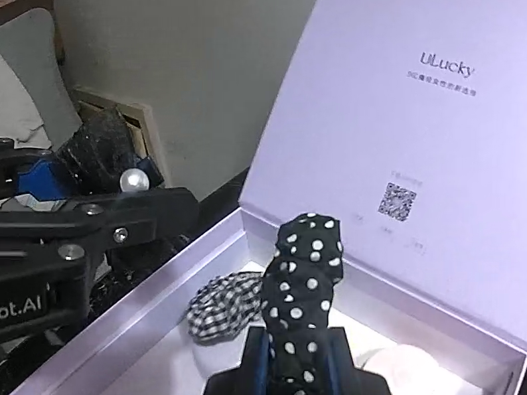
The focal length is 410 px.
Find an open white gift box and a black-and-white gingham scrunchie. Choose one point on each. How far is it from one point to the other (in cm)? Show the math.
Open white gift box: at (139, 303), depth ≈ 24.8 cm
Black-and-white gingham scrunchie: at (218, 303), depth ≈ 23.3 cm
Gap across the image ≈ 5.6 cm
Depth gap = 24.8 - 23.3 = 1.5 cm
Total distance = √(gap across the image² + depth gap²) = √(5.6² + 1.5²) = 5.8 cm
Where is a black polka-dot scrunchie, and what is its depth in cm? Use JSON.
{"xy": [304, 303], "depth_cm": 11.9}
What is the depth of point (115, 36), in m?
0.725
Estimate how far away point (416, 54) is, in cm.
22.8
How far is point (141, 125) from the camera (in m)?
0.832
